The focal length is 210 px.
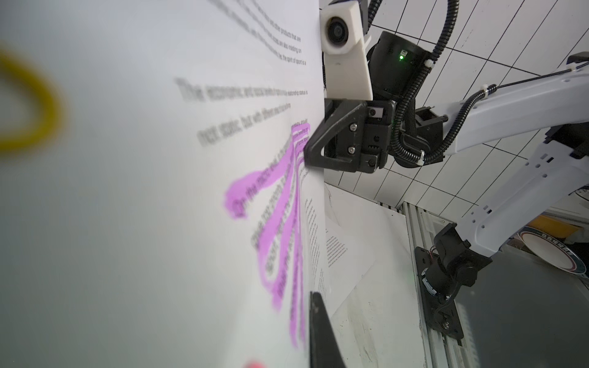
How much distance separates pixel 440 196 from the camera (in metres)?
0.670

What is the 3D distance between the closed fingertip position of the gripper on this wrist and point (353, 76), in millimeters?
185

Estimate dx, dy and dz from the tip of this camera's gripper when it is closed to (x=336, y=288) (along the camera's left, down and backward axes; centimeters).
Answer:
(-6.3, 14.5, -32.2)

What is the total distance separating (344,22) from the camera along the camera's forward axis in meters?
0.169

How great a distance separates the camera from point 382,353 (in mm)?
348

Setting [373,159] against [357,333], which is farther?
[357,333]

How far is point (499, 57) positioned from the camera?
1.582 feet

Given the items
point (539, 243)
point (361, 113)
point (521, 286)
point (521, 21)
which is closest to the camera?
point (361, 113)

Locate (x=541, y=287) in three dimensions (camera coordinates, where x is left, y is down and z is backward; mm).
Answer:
(-640, 261, -556)

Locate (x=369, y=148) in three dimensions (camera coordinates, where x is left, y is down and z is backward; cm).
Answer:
(-6.8, -3.5, -21.6)

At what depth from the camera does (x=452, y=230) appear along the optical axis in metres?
0.411

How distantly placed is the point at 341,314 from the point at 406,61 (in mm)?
388

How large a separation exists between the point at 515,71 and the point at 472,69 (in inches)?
3.47

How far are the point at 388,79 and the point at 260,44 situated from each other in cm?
22.7

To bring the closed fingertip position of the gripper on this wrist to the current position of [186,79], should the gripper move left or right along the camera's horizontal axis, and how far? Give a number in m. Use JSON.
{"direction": "left", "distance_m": 0.023}

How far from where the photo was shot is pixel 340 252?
1.600 feet

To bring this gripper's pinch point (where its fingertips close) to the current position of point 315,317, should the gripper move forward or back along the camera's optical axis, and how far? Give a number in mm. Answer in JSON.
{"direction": "back", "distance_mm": 18}

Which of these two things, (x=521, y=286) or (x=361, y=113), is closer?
(x=361, y=113)

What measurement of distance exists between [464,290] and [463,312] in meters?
0.065

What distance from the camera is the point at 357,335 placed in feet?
1.182

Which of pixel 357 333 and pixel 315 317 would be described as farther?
pixel 357 333

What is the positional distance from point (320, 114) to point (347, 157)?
0.050m

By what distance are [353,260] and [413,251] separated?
18.7 centimetres

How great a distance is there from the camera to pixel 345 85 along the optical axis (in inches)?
8.04

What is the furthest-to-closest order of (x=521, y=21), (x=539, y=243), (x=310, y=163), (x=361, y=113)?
(x=539, y=243), (x=521, y=21), (x=361, y=113), (x=310, y=163)

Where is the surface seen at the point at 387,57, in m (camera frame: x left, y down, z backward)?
(-0.097, -0.141, -0.243)

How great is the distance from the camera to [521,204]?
0.323 metres
